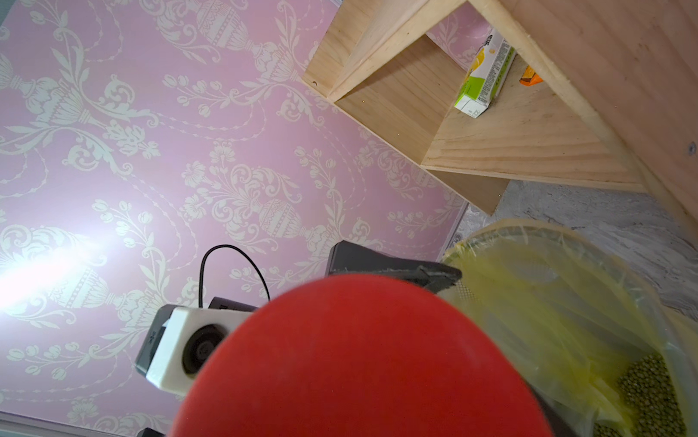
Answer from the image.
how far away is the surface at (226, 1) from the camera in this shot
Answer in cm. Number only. 58.7
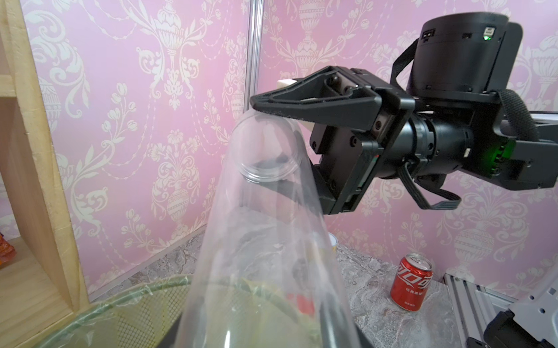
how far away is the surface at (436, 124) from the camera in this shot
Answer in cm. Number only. 19.6
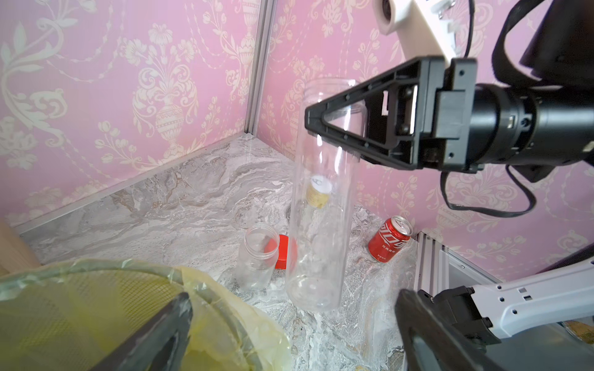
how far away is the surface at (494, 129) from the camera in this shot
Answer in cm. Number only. 14.6
